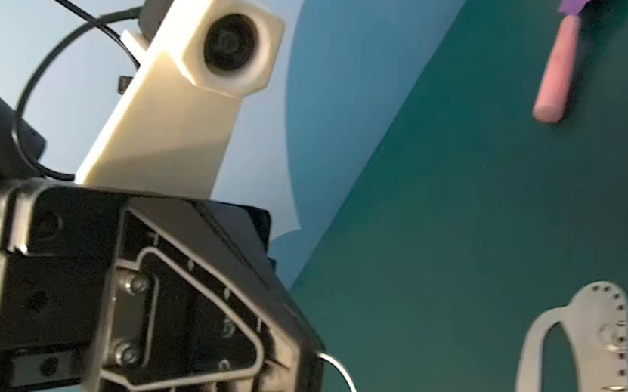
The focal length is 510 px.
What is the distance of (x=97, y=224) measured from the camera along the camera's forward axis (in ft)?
0.529

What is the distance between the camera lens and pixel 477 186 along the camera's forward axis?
51.1cm

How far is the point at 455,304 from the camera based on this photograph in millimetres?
456

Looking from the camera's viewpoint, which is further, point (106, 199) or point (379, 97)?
point (379, 97)

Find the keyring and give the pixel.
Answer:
(620, 391)

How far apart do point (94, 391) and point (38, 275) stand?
0.120 ft

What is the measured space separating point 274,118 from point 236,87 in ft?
1.918

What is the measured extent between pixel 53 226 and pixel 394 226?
484 mm

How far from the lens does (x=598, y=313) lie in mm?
332

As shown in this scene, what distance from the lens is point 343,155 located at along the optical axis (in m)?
0.788

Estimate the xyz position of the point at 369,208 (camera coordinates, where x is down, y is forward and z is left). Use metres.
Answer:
(0.013, 0.681, -0.080)

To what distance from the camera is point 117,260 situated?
162 mm

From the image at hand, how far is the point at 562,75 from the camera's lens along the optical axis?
17.63 inches

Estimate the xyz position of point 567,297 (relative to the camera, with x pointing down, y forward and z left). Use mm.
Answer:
(69, 360, -188)

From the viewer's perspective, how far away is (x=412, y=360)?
0.468 metres

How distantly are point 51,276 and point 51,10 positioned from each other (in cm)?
59.3

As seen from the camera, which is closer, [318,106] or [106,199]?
[106,199]

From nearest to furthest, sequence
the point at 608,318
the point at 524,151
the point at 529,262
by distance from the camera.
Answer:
the point at 608,318, the point at 529,262, the point at 524,151
